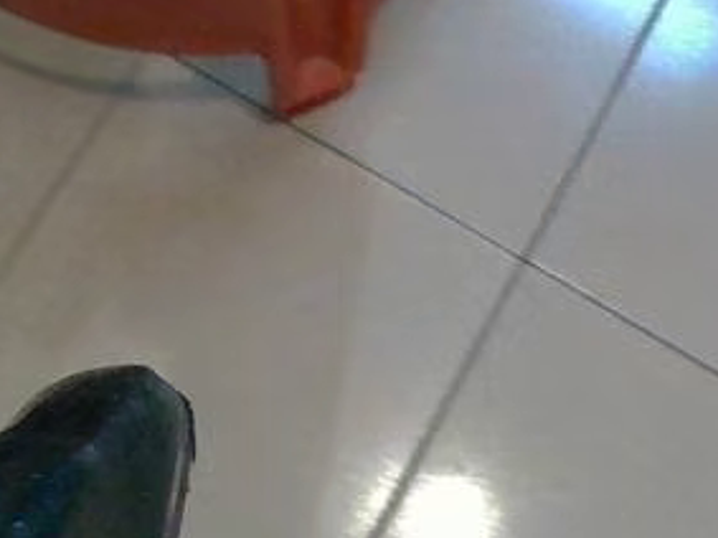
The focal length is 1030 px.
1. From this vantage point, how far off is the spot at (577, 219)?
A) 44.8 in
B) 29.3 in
B
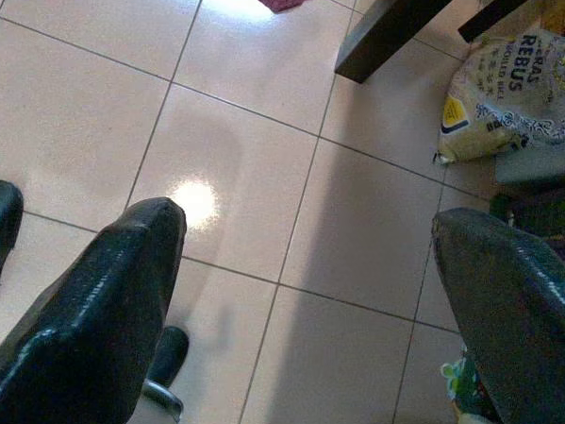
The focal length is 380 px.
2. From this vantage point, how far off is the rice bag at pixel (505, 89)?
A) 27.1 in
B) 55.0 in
A
